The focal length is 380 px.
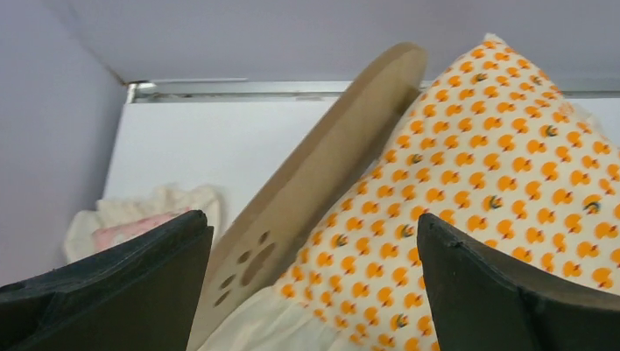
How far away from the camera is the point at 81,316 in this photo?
74 mm

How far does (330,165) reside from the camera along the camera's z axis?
343mm

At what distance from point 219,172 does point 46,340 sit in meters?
0.52

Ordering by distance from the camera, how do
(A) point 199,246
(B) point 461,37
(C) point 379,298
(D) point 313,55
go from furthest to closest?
1. (D) point 313,55
2. (B) point 461,37
3. (C) point 379,298
4. (A) point 199,246

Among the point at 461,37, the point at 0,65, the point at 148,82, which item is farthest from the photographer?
the point at 148,82

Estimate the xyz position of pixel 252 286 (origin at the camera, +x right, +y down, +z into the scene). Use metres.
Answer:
(-0.055, 0.106, 0.364)

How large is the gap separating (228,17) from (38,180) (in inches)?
12.64

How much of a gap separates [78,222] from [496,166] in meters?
0.54

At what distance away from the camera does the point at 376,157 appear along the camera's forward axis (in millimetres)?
450

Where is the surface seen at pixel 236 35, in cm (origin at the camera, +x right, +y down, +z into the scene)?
(-10.3, -19.7, 53.7)

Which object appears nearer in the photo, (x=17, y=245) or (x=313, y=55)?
(x=17, y=245)

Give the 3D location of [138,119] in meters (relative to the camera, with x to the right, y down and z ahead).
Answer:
(-0.278, -0.091, 0.625)

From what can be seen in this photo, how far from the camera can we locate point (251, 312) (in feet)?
1.23

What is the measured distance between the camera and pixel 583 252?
1.011 feet

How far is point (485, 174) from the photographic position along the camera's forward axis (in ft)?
1.10

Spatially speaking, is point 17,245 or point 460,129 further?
point 17,245

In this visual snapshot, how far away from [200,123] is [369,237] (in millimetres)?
375

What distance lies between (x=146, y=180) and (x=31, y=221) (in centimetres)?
15.1

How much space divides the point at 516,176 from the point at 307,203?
0.619 feet

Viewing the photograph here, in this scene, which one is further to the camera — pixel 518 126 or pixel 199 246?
pixel 518 126

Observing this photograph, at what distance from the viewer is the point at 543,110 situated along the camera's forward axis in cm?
35.3

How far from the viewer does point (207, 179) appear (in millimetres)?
574

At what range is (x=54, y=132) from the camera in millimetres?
516
